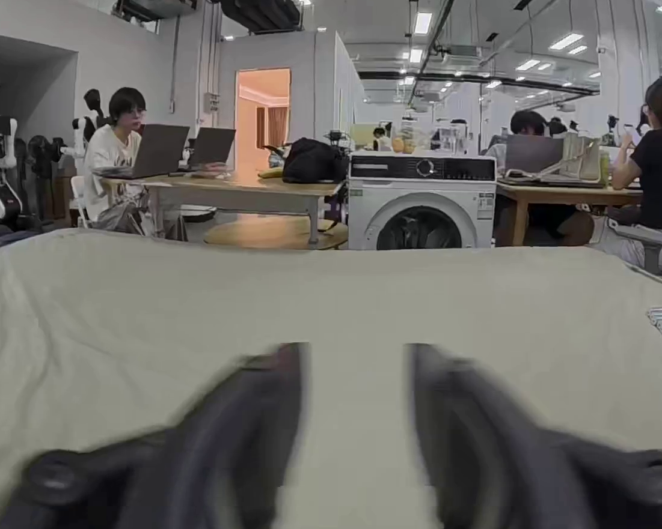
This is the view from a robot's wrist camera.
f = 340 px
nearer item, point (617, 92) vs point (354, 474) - point (354, 474)
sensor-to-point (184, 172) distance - 1.4 m
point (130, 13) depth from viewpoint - 4.1 m
